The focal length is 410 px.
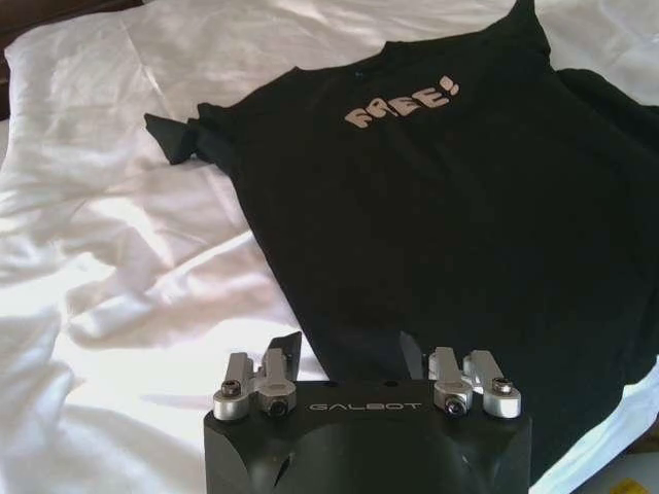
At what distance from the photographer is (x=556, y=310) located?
308 mm

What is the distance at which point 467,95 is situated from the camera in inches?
20.74

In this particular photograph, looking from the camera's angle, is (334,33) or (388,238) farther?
(334,33)

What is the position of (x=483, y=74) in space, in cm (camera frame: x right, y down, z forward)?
(19.8, -23.3, 52.7)

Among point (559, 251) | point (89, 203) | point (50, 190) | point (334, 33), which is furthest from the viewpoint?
point (334, 33)

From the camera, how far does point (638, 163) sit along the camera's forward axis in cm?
39.8

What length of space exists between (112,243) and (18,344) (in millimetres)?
123

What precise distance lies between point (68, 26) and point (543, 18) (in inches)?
54.01

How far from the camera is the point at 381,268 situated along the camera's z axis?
356 millimetres

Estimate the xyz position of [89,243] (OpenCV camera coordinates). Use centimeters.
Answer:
(-25.9, -1.0, 43.0)

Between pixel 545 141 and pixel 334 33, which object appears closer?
pixel 545 141

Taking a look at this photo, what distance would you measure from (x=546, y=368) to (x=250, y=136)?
432 mm

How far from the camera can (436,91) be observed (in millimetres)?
565

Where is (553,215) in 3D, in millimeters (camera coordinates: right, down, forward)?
(203, -34, 370)

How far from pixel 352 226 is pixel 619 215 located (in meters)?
0.241

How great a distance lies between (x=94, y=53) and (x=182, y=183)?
77.2cm

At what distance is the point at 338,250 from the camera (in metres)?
0.377

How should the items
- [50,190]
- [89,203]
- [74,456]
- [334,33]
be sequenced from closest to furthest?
1. [74,456]
2. [89,203]
3. [50,190]
4. [334,33]

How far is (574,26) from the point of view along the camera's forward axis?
60.8 cm

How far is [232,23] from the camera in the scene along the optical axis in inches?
38.55

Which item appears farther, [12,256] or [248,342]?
[12,256]

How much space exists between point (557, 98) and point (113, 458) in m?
0.565

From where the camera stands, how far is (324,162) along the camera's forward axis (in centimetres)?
47.4
